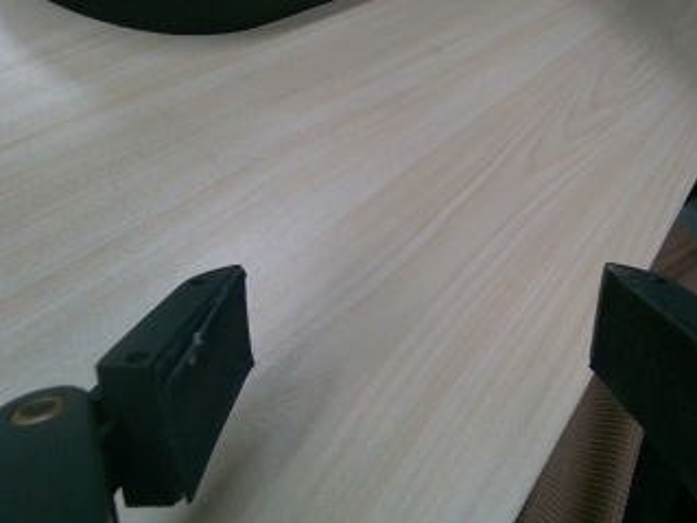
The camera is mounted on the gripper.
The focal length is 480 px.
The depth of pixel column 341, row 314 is 0.158 m.
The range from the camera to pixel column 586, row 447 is 0.212 m.
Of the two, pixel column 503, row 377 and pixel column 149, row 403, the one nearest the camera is pixel column 149, row 403.
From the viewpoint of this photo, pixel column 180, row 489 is 0.070 m away.
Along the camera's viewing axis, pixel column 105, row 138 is 0.165 m out.
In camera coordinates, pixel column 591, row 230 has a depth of 0.213 m.
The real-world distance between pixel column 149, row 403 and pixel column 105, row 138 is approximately 0.129 m.
